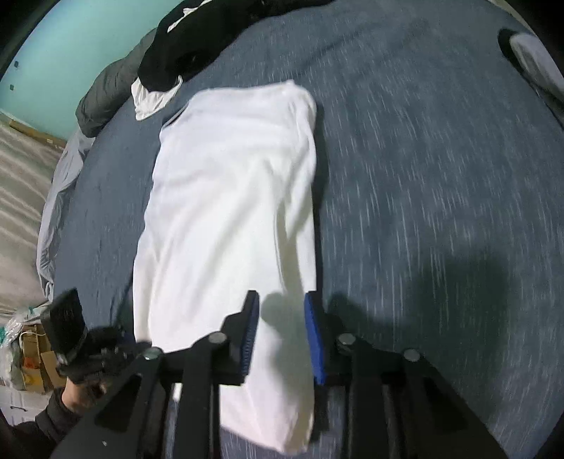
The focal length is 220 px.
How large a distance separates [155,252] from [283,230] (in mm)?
155

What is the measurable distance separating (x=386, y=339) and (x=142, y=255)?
255mm

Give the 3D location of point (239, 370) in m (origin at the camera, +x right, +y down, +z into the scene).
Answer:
(-0.015, 0.046, 0.065)

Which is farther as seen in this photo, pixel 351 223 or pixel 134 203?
pixel 134 203

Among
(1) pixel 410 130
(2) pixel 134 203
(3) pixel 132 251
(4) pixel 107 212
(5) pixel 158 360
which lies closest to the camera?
(5) pixel 158 360

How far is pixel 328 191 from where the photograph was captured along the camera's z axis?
0.544 feet

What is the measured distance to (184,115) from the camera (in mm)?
237

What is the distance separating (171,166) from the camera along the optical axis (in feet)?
0.69

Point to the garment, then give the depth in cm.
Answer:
(229, 212), 16.8 cm

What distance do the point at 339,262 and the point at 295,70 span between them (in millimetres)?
258

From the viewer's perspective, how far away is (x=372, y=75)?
0.570 feet

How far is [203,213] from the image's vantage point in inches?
7.20

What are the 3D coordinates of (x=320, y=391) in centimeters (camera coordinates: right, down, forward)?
(2.7, 10.4, 12.1)

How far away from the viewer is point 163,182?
0.21m

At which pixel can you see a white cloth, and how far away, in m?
(152, 99), 0.413 m

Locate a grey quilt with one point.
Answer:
(106, 95)

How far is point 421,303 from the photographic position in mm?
111

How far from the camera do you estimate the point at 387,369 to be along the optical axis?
62mm

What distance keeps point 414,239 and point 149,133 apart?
51.6cm

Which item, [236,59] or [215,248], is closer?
[215,248]
